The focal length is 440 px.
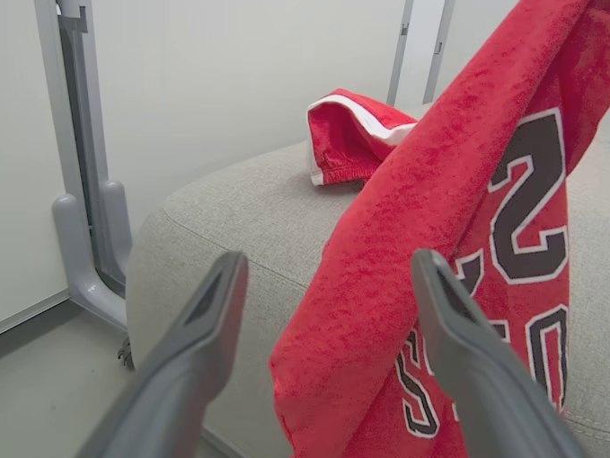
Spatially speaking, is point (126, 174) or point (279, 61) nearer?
point (126, 174)

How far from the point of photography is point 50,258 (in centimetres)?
70.3

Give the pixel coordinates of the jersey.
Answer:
(393, 270)

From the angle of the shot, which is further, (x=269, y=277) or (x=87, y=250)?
(x=87, y=250)

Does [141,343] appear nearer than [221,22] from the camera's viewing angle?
Yes

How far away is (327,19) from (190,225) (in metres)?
0.790

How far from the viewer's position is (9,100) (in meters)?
0.575

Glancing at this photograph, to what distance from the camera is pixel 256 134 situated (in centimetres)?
99.7

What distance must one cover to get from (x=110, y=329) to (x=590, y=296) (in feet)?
2.378

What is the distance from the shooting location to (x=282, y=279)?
0.383 meters

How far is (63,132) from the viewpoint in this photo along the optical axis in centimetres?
65.1

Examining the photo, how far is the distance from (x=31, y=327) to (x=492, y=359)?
34.16 inches

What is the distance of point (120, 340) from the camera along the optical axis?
0.757 metres

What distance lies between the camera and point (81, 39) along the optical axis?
0.620 metres

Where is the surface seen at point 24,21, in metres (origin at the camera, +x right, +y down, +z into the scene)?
(-0.342, -0.254, 0.557)

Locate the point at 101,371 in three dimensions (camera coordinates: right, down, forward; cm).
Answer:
(-31.2, 22.0, 69.8)

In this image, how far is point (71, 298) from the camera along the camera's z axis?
76.1 centimetres

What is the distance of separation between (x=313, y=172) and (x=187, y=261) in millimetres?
155
